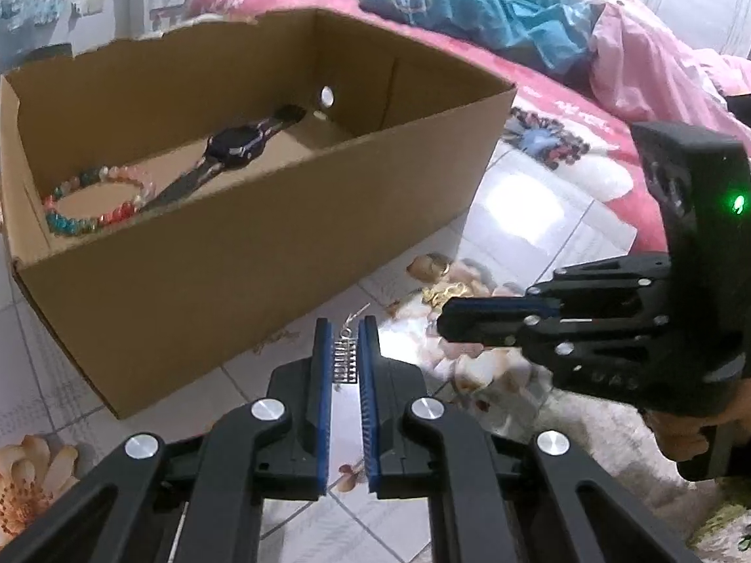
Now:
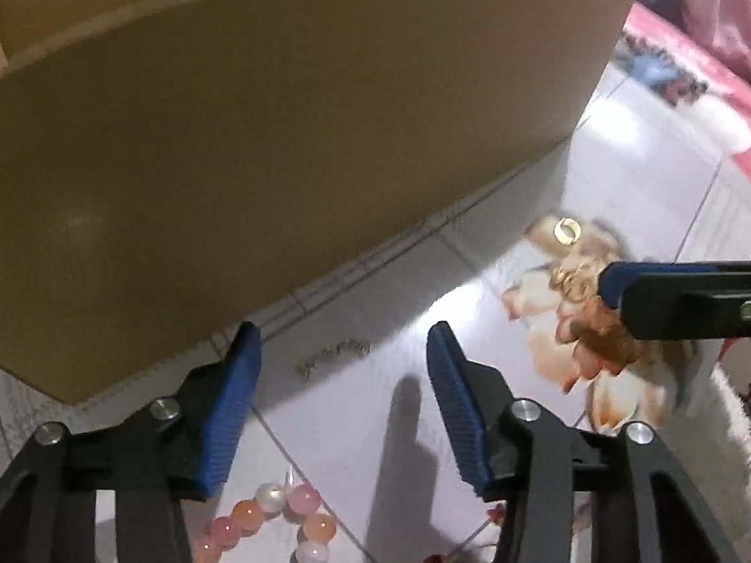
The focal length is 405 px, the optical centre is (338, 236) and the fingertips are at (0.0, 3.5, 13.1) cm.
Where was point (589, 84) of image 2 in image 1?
[479, 171]
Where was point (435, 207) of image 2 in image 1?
[366, 273]
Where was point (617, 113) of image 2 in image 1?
[501, 179]
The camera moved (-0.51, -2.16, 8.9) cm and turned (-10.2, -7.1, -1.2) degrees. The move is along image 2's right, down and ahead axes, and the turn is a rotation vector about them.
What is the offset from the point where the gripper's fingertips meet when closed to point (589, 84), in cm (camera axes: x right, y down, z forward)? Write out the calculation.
Match in image 1: (479, 171)
Lens distortion: too large to triangulate
Depth ≈ 17.6 cm
Right of the camera ≈ 13.5 cm
Down from the camera ≈ -8.2 cm
Offset = (right, down, depth) − fingertips = (13.5, -8.2, 17.6) − (0.0, 3.5, 13.1) = (13.5, -11.7, 4.5) cm
Would closing now pinch that exact spot? no
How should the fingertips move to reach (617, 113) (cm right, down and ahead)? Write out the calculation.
Match in image 1: (501, 179)
Lens distortion: too large to triangulate
Depth ≈ 22.2 cm
Right of the camera ≈ 19.3 cm
Down from the camera ≈ -8.5 cm
Offset = (right, down, depth) − fingertips = (19.3, -8.5, 22.2) − (0.0, 3.5, 13.1) = (19.3, -12.0, 9.1) cm
Would closing now pinch that exact spot? no
